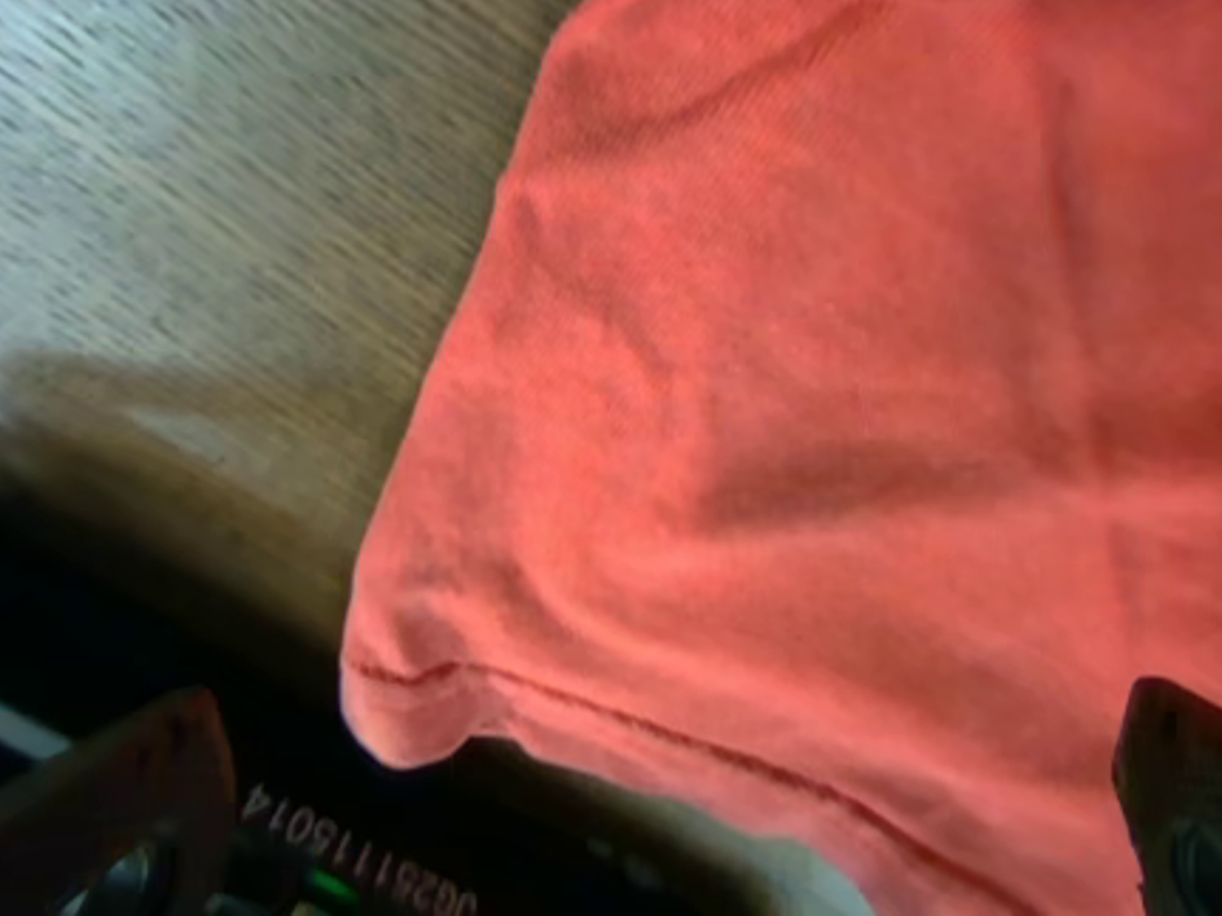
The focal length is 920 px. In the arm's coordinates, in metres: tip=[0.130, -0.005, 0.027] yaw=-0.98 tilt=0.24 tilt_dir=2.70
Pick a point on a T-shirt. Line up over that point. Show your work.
T-shirt: pixel (1007, 378)
Spot straight below the gripper: (730, 507)
Error right in the image ≈ 0.031 m
Error up in the image ≈ 0.025 m
Image right, in the arm's axes = (cos(yaw), sin(yaw)) = (cos(-0.98), sin(-0.98)) = (0.557, -0.830)
Image up, in the arm's axes = (-sin(yaw), cos(yaw)) = (0.830, 0.557)
Move = error right × image right + error up × image up = 0.031 × (0.557, -0.830) + 0.025 × (0.830, 0.557) = (0.038, -0.012) m
Target = tip + move = (0.130, -0.005) + (0.038, -0.012) = (0.168, -0.017) m
Length of the move = √(0.038² + (-0.012)²) = 0.040 m
Lined up before the move (within 0.02 m)? 0.040 ≥ 0.02, so no
